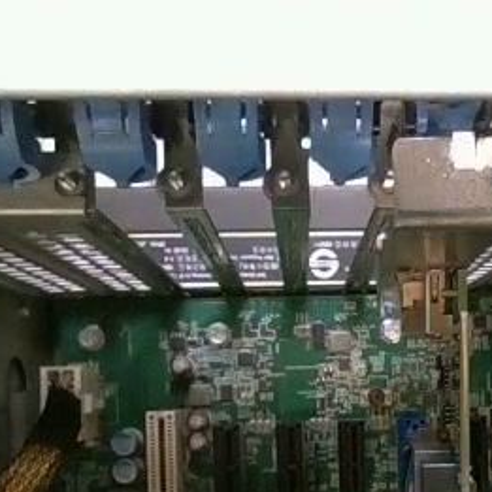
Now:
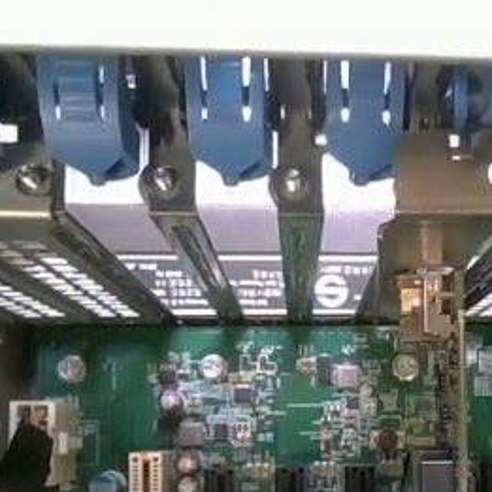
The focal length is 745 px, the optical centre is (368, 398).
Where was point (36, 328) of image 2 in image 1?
[58, 301]
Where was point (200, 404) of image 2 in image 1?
[208, 367]
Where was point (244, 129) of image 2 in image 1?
[242, 140]
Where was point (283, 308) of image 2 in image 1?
[280, 280]
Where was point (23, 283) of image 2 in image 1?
[53, 264]
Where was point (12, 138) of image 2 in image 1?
[51, 148]
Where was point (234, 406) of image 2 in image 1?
[238, 369]
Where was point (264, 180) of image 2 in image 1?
[260, 180]
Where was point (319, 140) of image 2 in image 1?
[305, 143]
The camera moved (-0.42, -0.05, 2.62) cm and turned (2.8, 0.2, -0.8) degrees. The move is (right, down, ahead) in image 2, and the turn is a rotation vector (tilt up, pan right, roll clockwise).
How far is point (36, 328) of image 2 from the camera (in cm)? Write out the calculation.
In image 1: (58, 301)
Lens distortion: small
Without the rotation = (58, 301) rotated by (-2.8, -0.2, 0.8) degrees = (58, 333)
Shift in x = 58 − 36 = 22 px
Pixels from centre = 58 − 368 = -310 px
Depth = (focal length × move right − pixels from centre × move ahead) / shift = (745 × (-0.42) − (-310) × 2.62) / 22 = (-312.9 − (-812.2)) / 22 = 499.3 / 22 = 22.7 cm
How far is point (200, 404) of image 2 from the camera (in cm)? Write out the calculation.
In image 1: (208, 367)
Lens distortion: small
Without the rotation = (208, 367) rotated by (-2.8, -0.2, 0.8) degrees = (206, 401)
Shift in x = 206 − 200 = 6 px, too small to triangulate
Estimated depth ≈ 22.5 cm
